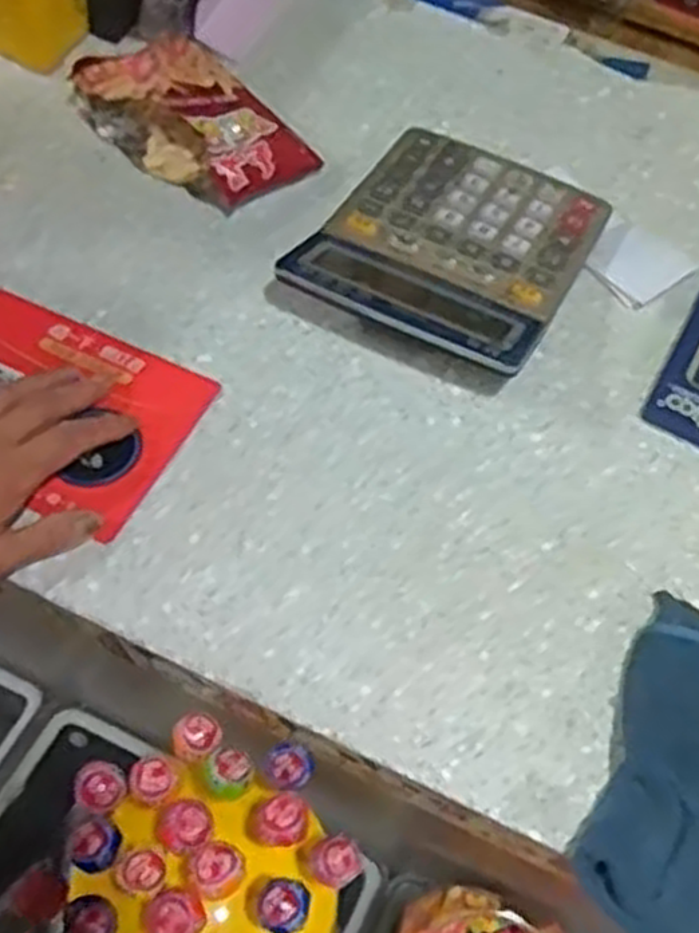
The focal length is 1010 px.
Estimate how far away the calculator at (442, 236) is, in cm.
64.9
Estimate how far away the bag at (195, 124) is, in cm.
68.5
